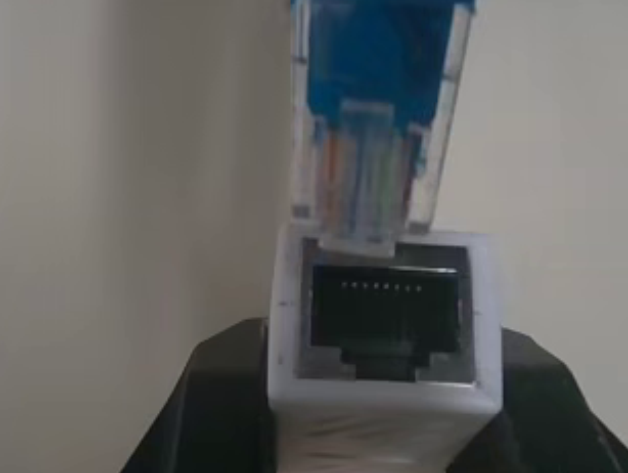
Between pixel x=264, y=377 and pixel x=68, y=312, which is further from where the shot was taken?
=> pixel x=68, y=312
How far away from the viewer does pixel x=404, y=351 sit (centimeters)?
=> 7.4 centimeters
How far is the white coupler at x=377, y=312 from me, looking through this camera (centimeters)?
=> 7.5 centimeters
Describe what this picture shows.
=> A clear network-style plug with a blue cable is held just above the open socket of a white connector, with dark gripper parts on either side and a plain pale background.
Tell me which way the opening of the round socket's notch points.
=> The socket is rectangular, not round; its notch points down.
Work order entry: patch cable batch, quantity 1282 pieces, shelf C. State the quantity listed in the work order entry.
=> 1282 pieces
